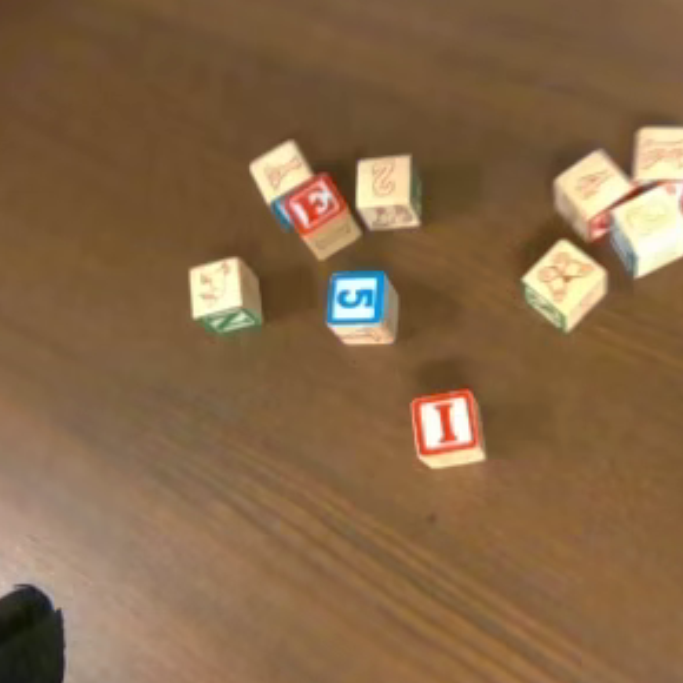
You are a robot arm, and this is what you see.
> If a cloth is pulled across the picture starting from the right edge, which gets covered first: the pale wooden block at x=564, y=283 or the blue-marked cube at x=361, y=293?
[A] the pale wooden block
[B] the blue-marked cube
A
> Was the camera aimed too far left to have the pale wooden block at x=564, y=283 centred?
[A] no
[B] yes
B
